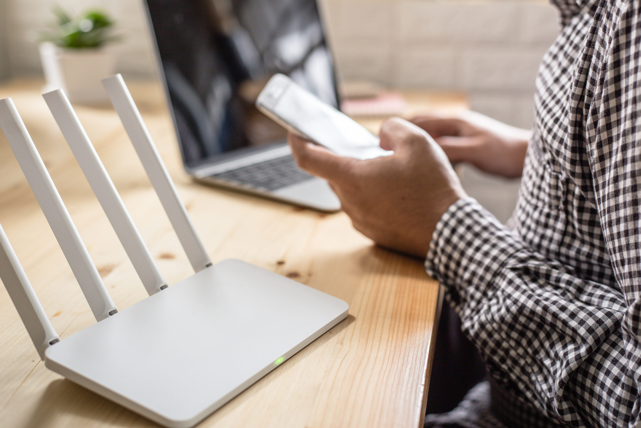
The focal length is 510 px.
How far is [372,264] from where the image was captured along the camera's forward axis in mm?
501

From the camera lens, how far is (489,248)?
1.52 ft

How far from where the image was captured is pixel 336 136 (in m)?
0.58

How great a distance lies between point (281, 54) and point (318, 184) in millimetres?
282

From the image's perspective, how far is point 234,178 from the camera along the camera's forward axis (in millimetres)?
703

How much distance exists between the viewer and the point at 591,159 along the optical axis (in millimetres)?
389

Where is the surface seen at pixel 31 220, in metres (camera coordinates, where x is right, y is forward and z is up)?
(-0.32, 0.57, -0.01)

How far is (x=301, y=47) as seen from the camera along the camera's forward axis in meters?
0.88

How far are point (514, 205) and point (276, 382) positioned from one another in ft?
4.08

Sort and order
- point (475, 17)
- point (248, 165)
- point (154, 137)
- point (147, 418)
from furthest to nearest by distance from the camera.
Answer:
1. point (475, 17)
2. point (154, 137)
3. point (248, 165)
4. point (147, 418)

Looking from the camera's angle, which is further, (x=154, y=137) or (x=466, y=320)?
(x=154, y=137)

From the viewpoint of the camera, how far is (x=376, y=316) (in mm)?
406

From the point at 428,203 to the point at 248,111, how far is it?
1.30 ft

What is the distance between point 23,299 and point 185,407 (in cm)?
14

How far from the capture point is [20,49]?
1373mm

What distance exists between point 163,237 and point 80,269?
7.3 inches

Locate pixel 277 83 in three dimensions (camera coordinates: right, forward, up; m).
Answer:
(-0.05, 0.57, 0.15)

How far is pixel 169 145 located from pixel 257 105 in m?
0.36

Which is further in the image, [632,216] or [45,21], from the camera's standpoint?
[45,21]

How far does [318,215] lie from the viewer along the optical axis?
621mm

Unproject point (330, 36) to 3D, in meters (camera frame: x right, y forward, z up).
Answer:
(0.03, 1.37, 0.47)

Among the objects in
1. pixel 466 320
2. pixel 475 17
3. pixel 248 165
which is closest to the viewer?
pixel 466 320
